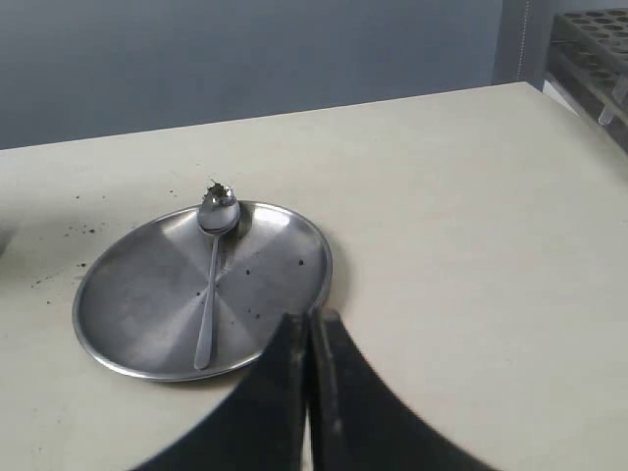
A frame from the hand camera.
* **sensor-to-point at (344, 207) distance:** 49.0cm
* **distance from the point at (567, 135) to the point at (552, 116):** 5.6cm
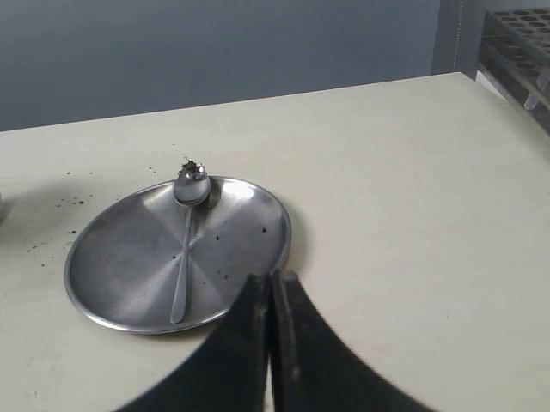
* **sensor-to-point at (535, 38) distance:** 52.1cm
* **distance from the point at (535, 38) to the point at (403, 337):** 42.4cm
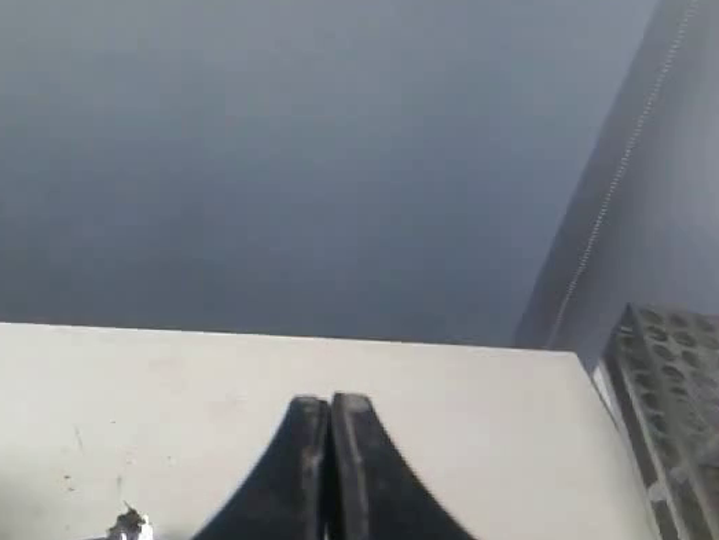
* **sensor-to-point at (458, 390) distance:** 67.9cm
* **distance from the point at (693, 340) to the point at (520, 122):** 38.5cm
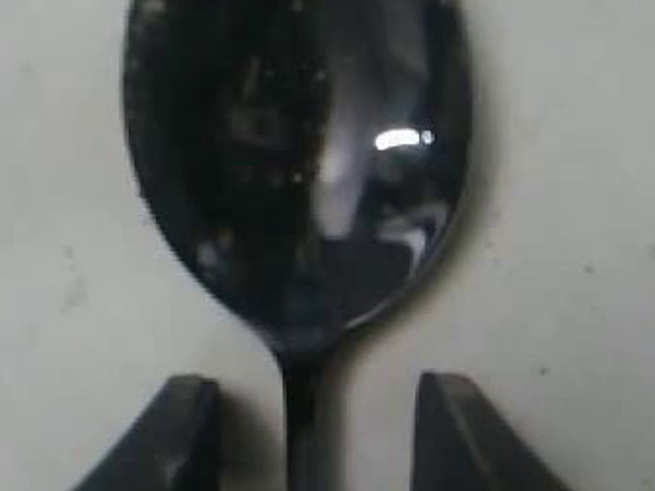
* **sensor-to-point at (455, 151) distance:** 10.4cm
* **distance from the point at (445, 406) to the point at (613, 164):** 3.4cm
